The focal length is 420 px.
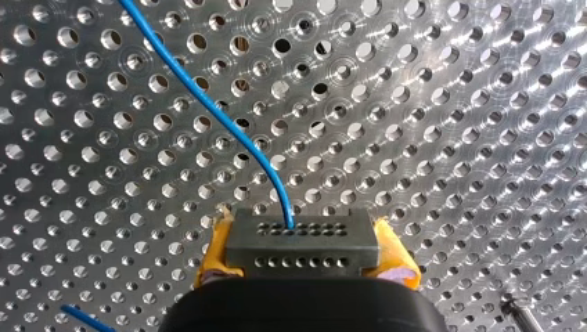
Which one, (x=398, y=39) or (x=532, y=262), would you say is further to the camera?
(x=532, y=262)

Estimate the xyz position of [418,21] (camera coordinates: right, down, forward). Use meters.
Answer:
(0.057, -0.073, 0.194)

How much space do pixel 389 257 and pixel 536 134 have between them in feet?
0.500

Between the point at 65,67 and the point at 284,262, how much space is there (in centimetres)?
16.0

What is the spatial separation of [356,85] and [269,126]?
0.161ft

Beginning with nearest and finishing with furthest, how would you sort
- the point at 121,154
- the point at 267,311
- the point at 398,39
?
the point at 267,311 → the point at 398,39 → the point at 121,154

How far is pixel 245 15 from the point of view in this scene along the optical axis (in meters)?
0.193

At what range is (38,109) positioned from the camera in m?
0.213

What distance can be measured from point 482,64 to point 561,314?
0.610 feet

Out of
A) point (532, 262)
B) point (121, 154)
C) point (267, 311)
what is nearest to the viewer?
point (267, 311)

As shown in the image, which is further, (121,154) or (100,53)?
(121,154)

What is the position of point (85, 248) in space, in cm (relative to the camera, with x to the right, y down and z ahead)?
(-12.6, 4.2, 25.2)

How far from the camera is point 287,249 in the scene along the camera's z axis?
0.111 m

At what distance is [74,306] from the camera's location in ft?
0.893

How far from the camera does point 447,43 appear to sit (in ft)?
0.652

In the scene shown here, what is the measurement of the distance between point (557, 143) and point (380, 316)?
19.7 centimetres

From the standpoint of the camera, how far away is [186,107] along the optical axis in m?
0.214

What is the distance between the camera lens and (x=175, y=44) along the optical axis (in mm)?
198

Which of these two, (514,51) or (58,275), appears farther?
(58,275)

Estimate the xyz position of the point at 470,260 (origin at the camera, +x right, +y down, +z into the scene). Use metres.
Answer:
(0.108, 0.051, 0.259)

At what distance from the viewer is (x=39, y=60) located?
0.660ft

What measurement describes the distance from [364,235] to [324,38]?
0.116m

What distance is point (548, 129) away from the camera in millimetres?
219
